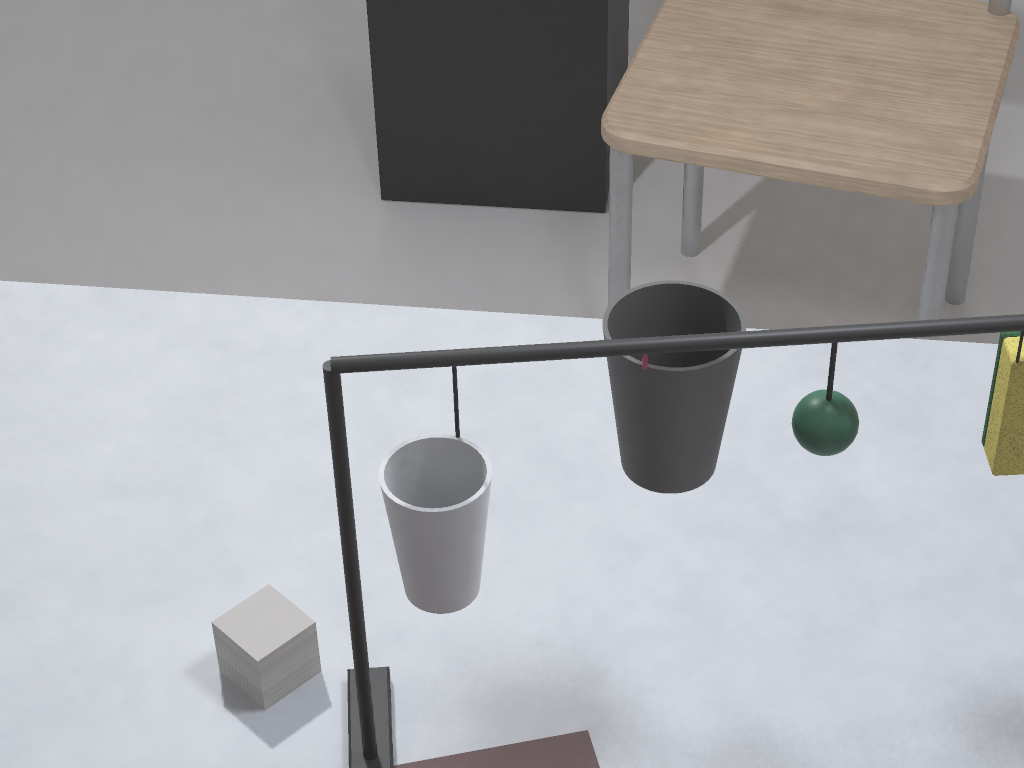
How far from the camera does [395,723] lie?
1.438m

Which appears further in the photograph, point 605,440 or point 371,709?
point 605,440

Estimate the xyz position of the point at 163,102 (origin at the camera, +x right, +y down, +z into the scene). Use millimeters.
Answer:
(-557, -450, 3295)

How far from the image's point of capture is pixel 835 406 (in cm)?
121.4

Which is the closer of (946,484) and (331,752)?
(331,752)

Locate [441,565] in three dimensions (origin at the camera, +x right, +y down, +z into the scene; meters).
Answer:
(-0.041, 0.106, 1.204)

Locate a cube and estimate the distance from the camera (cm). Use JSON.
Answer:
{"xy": [267, 646], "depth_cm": 142.6}

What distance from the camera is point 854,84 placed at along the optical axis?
2.453 m

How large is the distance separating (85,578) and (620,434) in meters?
0.498

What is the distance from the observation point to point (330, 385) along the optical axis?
117.7cm

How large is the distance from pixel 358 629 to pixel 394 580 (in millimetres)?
232

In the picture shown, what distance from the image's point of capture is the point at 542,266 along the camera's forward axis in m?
2.950

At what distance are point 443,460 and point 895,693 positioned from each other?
420 mm

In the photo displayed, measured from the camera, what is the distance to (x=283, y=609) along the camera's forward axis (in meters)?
1.452

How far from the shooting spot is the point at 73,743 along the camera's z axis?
56.32 inches

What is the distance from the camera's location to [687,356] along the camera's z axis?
1276 millimetres

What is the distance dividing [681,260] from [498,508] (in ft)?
4.612

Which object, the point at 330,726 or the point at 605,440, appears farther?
the point at 605,440
